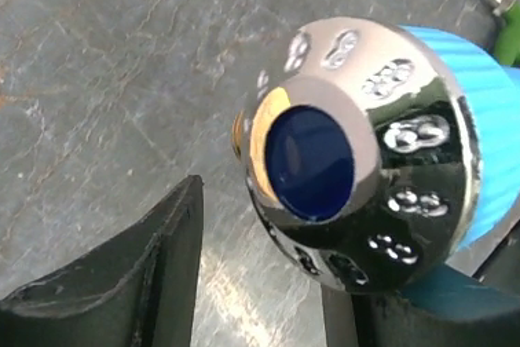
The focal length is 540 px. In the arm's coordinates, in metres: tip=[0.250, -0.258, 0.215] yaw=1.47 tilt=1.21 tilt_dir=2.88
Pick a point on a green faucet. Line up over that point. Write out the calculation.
Green faucet: pixel (519, 47)
Spot straight below the gripper: (259, 188)
Error right in the picture ≈ 0.318 m
Error up in the picture ≈ 0.173 m
Picture right, in the arm's axes = (cos(yaw), sin(yaw)) = (cos(1.47), sin(1.47)) = (0.101, 0.995)
Picture up, in the arm's axes = (-sin(yaw), cos(yaw)) = (-0.995, 0.101)
Move = error right × picture right + error up × picture up = 0.318 × (0.101, 0.995) + 0.173 × (-0.995, 0.101) = (-0.140, 0.334) m
Goal = tip + move = (0.250, -0.258) + (-0.140, 0.334) = (0.110, 0.076) m
Distance to move = √((-0.140)² + 0.334²) = 0.362 m
Lined up already (within 0.02 m)? 0.362 ≥ 0.02, so no
